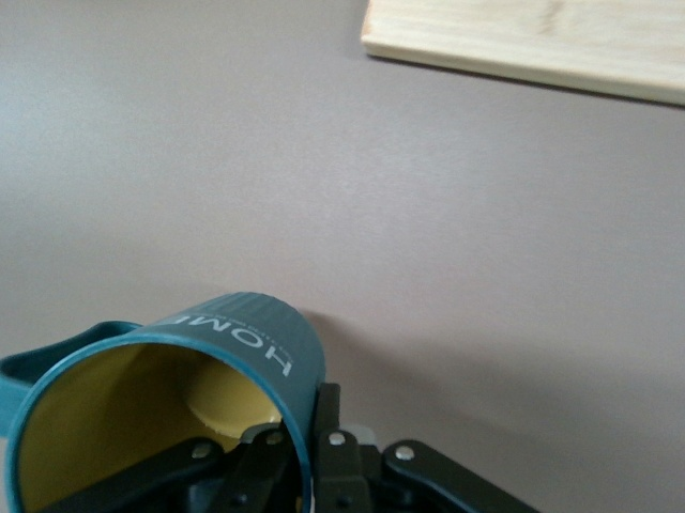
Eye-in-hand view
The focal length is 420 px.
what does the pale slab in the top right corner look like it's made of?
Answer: it looks like it's made of light-coloured wood.
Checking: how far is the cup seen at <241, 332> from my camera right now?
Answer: 0.130 metres
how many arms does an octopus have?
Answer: an octopus has eight arms.
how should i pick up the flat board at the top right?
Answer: grip it firmly by an edge and lift it slowly so it doesn't slip.
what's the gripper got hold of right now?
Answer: the rim of a blue mug
